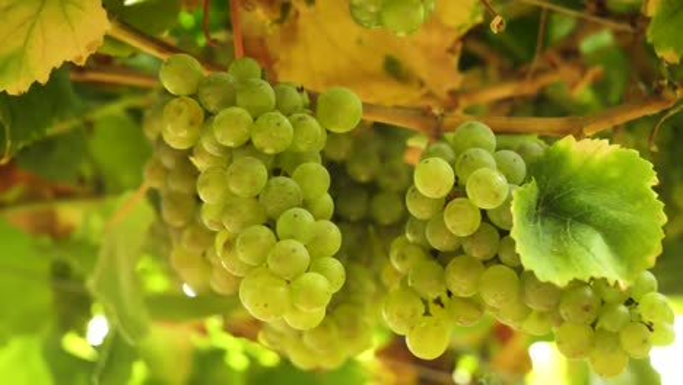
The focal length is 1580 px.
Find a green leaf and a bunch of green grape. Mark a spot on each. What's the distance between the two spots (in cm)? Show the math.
Green leaf: at (588, 213), depth ≈ 51.6 cm
Bunch of green grape: at (253, 194), depth ≈ 52.0 cm
Gap across the image ≈ 11.0 cm
Depth gap = 52.0 − 51.6 = 0.4 cm
Distance = √(gap across the image² + depth gap²) = √(11.0² + 0.4²) = 11.0 cm
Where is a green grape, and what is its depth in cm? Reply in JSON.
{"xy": [264, 295], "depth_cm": 49.9}
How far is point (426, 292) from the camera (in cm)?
53.2
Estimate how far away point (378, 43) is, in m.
0.632
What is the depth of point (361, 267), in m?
0.608
